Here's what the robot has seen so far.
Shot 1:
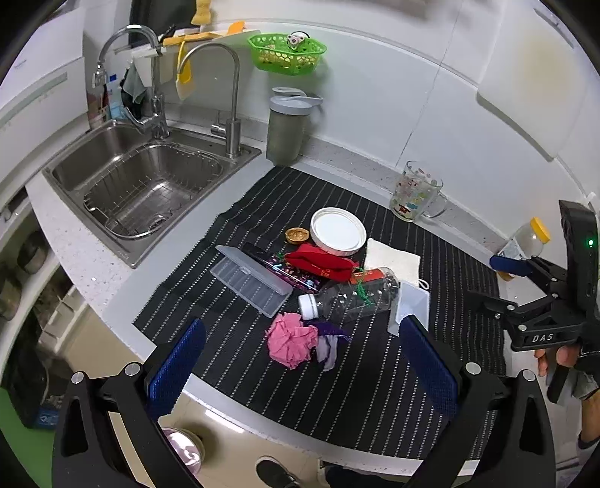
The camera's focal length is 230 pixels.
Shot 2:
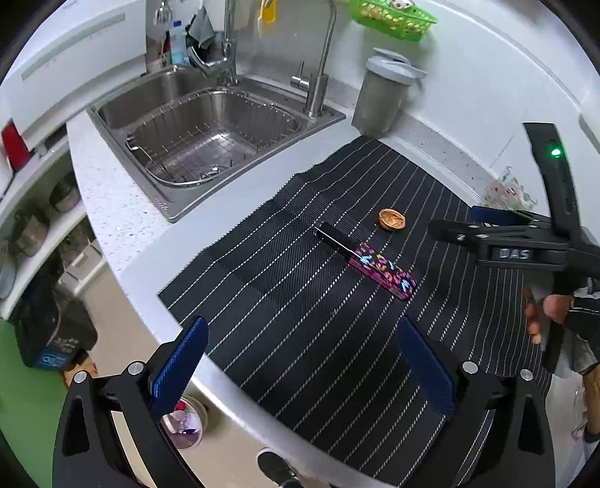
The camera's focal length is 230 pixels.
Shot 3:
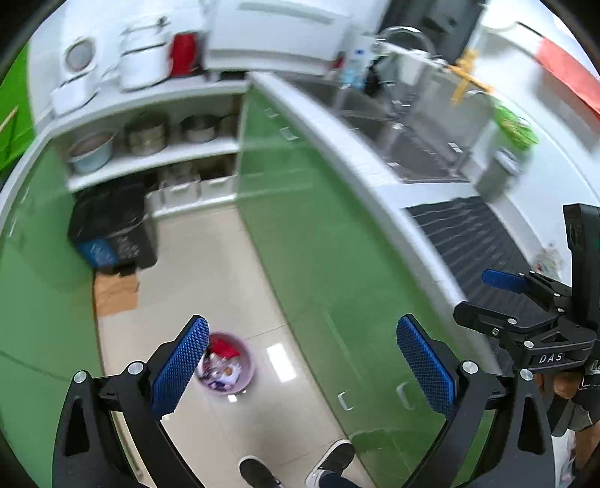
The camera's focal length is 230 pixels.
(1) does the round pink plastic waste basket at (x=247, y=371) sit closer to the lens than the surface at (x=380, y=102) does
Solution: Yes.
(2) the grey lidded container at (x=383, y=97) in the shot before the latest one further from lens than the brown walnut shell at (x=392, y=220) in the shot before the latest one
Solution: Yes.
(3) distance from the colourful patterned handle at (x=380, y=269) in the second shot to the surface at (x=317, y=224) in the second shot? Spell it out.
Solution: Nine centimetres.
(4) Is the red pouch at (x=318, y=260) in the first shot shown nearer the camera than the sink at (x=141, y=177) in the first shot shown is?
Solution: Yes.
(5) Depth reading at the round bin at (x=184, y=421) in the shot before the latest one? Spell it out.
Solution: Sixty centimetres.
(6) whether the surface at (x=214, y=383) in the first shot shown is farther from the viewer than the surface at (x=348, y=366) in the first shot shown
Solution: No.
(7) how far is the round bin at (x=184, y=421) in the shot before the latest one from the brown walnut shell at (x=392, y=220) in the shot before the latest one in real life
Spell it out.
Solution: Ninety-five centimetres.
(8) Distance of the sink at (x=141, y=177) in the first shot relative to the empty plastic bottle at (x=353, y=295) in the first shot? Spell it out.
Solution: Sixty-five centimetres.
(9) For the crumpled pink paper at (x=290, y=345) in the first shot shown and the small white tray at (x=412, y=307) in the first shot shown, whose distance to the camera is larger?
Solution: The small white tray.
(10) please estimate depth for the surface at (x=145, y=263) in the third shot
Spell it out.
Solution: Ninety-nine centimetres.
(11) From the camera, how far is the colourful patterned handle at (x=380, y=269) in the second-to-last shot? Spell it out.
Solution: Twenty-three centimetres.
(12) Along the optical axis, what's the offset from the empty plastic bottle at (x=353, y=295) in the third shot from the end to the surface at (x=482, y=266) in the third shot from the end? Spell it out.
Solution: Seventeen centimetres.
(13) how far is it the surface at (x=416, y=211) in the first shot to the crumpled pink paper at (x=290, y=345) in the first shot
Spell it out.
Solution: Thirty-seven centimetres.
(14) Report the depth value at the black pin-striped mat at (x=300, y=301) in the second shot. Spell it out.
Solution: Twenty-two centimetres.
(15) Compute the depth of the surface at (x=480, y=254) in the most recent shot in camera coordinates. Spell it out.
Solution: Thirty-five centimetres.
